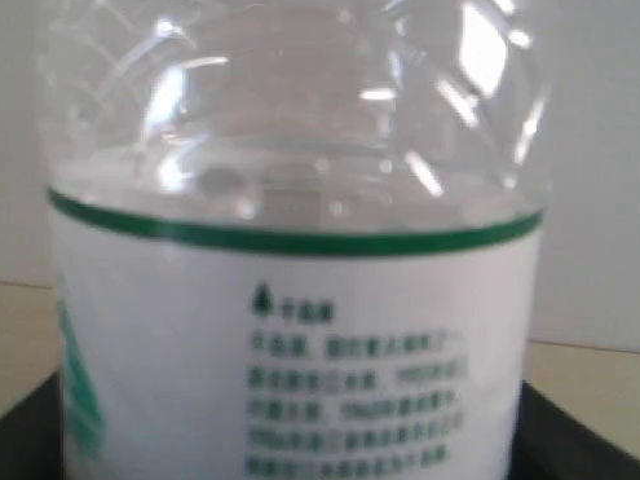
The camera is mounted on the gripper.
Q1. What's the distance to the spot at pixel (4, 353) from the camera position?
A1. 21.4 in

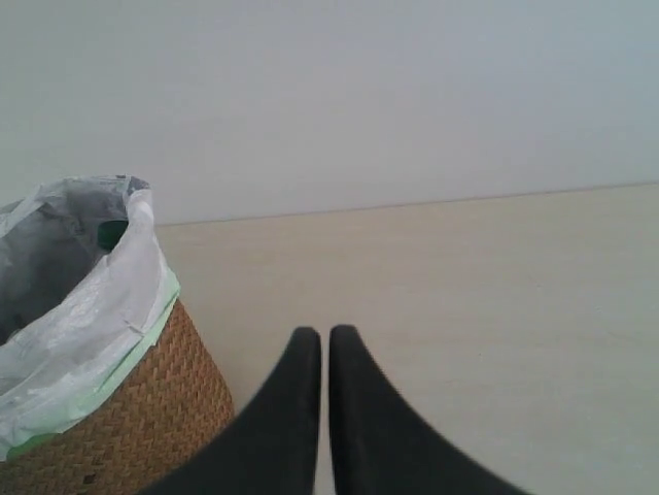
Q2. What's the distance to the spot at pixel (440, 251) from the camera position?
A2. 24.5 in

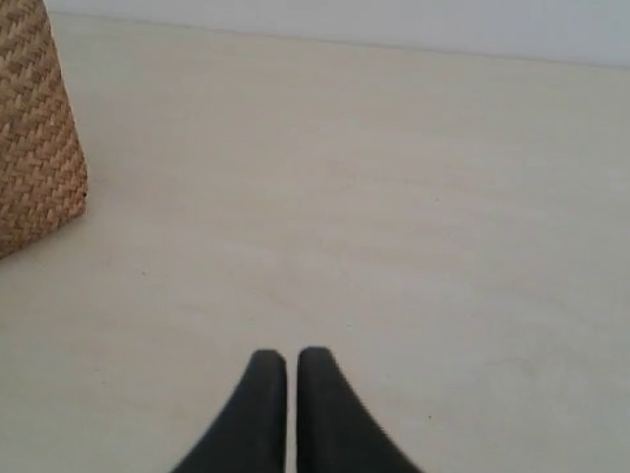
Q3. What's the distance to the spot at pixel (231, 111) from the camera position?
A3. 22.0 in

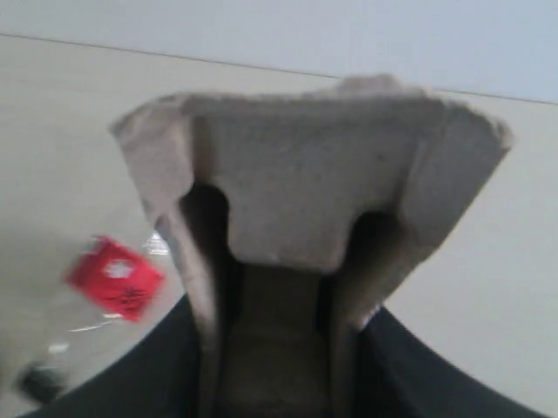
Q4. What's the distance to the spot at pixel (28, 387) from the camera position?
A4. 12.5 in

